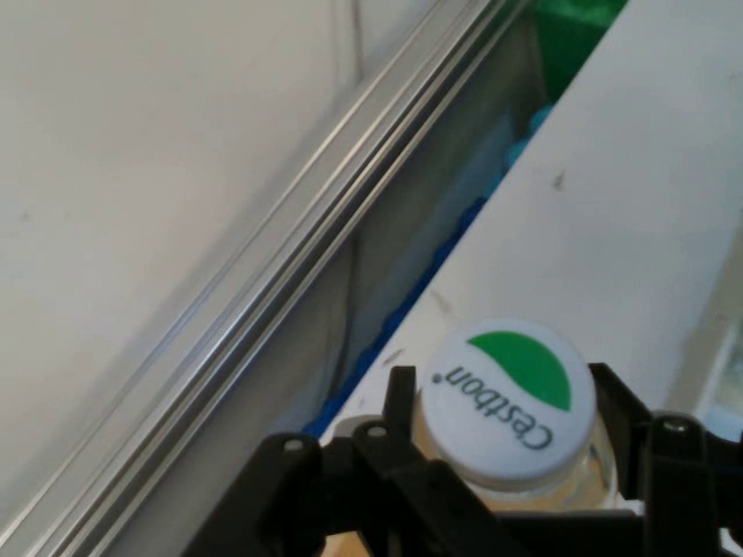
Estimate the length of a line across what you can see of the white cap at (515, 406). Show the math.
Actual span ≈ 3.6 cm
Edge pixels: (424, 378), (591, 430)
Apparent span = √((591 − 424)² + (430 − 378)²) = 175 px
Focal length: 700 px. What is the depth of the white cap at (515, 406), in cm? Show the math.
Distance from the camera = focal length × actual span ÷ apparent span = 700 × 3.6 ÷ 175 = 14.4 cm
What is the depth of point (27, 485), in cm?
57.1
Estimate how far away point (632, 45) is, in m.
0.576
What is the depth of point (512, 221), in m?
0.531
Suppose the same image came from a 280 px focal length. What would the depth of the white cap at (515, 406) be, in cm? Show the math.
Distance from the camera = focal length × actual span ÷ apparent span = 280 × 3.6 ÷ 175 = 5.8 cm
